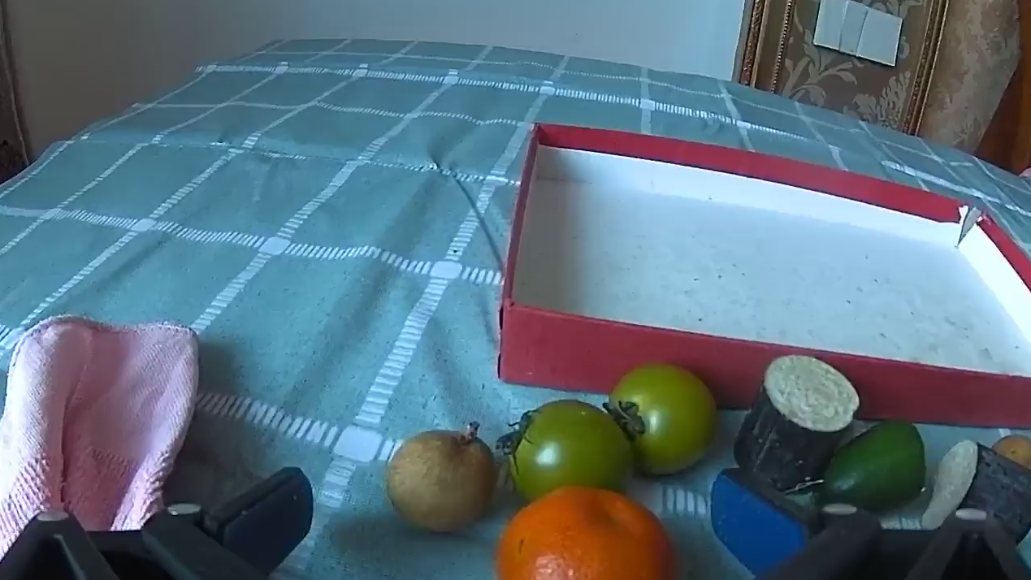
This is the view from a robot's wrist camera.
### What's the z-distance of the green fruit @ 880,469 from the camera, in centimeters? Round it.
Roughly 16 cm

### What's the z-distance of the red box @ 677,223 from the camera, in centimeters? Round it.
Roughly 32 cm

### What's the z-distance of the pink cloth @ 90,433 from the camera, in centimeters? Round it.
Roughly 15 cm

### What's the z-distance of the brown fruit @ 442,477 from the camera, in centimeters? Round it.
Roughly 16 cm

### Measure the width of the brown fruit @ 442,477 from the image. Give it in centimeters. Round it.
Roughly 3 cm

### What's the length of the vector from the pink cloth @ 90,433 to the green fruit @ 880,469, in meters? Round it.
Roughly 0.25 m

